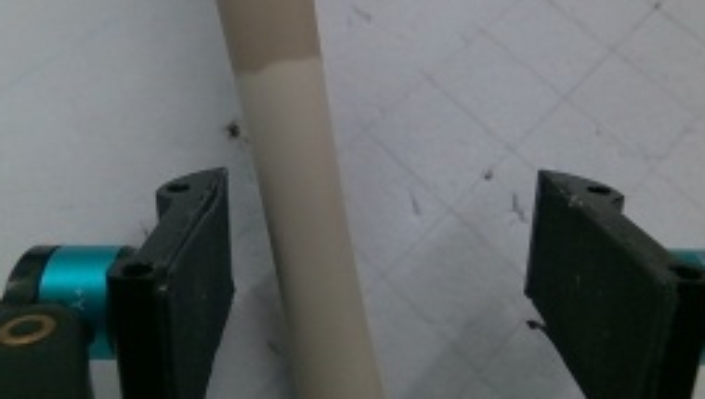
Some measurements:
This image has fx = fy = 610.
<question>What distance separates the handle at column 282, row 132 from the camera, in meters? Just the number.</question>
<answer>0.093</answer>
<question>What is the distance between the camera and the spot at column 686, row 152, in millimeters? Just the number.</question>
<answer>134</answer>
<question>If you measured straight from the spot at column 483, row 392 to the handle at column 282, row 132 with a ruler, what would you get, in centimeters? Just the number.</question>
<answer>5.7</answer>
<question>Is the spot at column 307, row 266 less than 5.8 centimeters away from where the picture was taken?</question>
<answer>No</answer>
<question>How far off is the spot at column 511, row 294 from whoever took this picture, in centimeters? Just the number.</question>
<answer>11.6</answer>
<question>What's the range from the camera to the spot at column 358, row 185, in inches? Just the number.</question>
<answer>4.8</answer>
